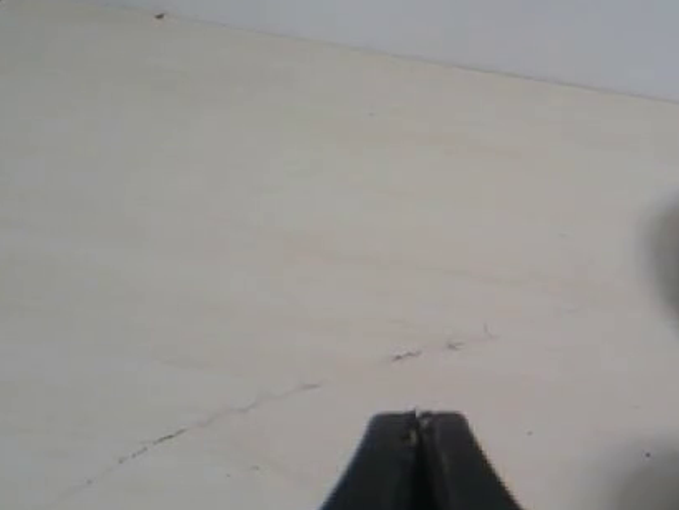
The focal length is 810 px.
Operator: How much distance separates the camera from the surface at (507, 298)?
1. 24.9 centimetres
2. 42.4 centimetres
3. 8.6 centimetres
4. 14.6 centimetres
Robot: 2.
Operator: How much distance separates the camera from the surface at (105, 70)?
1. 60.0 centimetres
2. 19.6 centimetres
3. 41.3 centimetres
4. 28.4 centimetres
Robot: 1.
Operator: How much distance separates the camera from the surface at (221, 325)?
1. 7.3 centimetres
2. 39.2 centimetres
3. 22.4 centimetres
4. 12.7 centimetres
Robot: 2.
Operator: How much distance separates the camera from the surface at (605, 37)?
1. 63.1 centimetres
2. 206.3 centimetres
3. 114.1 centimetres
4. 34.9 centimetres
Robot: 1.
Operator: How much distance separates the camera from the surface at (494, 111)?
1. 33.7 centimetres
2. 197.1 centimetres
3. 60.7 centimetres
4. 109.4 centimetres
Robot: 3.
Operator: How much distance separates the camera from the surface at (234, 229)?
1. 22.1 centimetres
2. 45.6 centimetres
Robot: 2.
